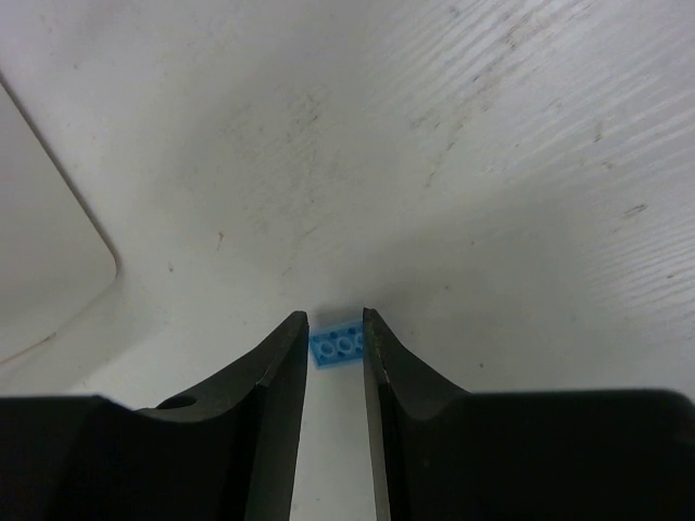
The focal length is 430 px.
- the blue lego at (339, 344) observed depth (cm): 16.2
